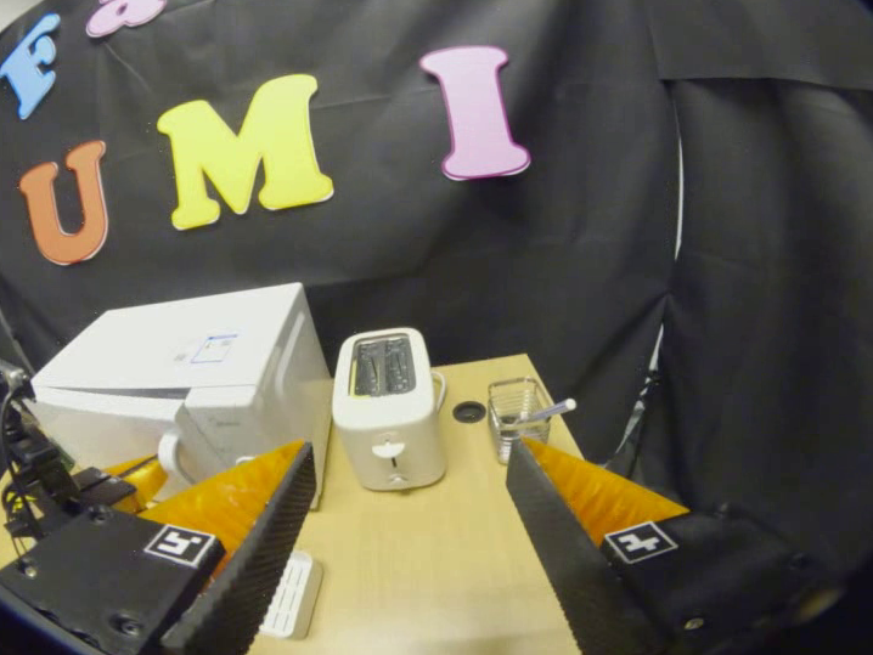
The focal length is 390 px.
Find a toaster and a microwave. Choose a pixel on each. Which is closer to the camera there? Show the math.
Toaster: at (388, 399), depth ≈ 45.2 cm
Microwave: at (189, 380), depth ≈ 37.4 cm
Comparison: 37.4 < 45.2
Closer to the camera: microwave
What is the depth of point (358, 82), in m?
0.66
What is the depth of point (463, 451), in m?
0.54
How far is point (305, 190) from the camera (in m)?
0.74
